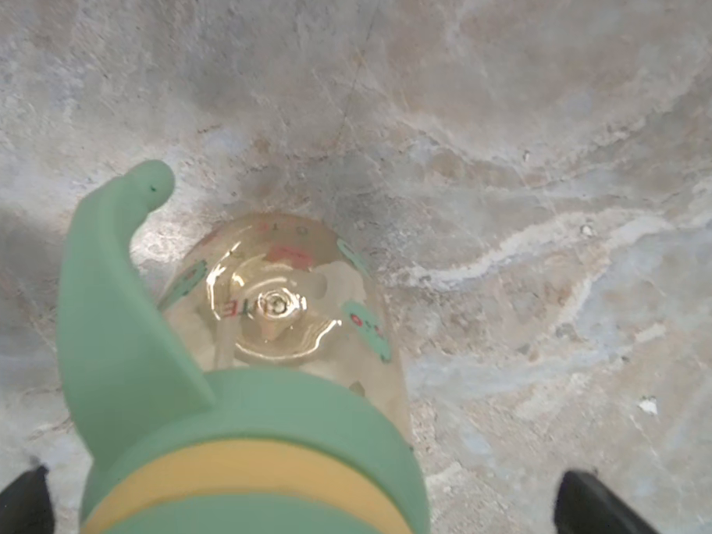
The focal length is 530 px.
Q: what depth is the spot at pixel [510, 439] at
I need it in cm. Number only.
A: 21.9
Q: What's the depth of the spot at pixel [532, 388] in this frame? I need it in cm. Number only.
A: 21.1
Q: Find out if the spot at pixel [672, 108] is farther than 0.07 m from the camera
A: Yes.
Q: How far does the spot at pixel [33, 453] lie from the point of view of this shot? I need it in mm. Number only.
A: 201
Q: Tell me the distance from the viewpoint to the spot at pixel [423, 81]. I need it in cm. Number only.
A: 16.2
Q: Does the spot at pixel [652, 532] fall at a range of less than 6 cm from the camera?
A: No.
